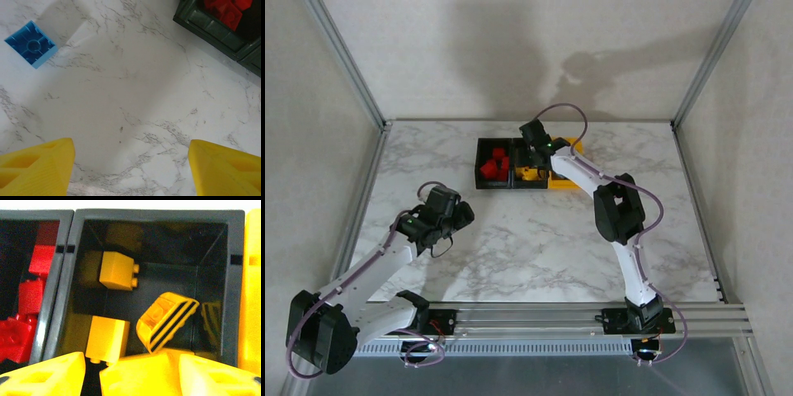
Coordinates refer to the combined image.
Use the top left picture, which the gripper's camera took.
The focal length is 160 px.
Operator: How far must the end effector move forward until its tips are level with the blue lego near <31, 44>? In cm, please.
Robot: 9.7 cm.
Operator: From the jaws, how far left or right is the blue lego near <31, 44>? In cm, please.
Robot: 10.4 cm left, roughly.
